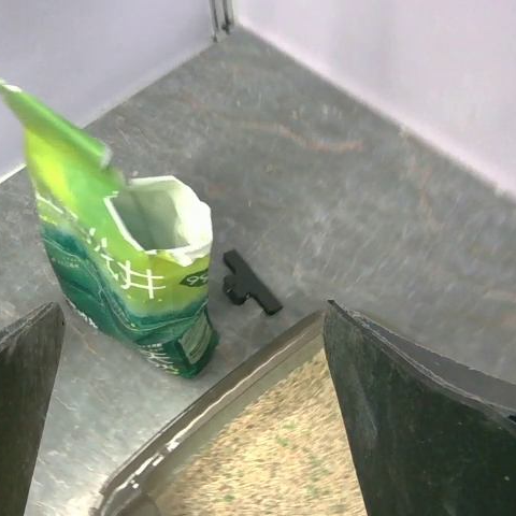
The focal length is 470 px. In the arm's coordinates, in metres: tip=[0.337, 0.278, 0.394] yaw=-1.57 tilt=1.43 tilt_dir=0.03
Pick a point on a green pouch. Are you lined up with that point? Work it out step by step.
Green pouch: at (125, 230)
Where the gripper would land, going straight down: (257, 467)
Offset right in the picture: about -0.077 m
Offset up in the picture: about 0.138 m
Picture right, in the arm's axes = (cos(yaw), sin(yaw)) = (cos(-1.57), sin(-1.57)) = (0.001, -1.000)
Picture up, in the arm's axes = (-sin(yaw), cos(yaw)) = (1.000, 0.001)
Move = offset right * picture right + offset up * picture up = -0.077 * (0.001, -1.000) + 0.138 * (1.000, 0.001) = (0.138, 0.077) m
Goal = tip + move = (0.337, 0.278) + (0.138, 0.077) = (0.475, 0.355) m
Distance to move = sqrt(0.138^2 + 0.077^2) = 0.158 m
Lined up (within 0.02 m)? 0.158 >= 0.02, so no
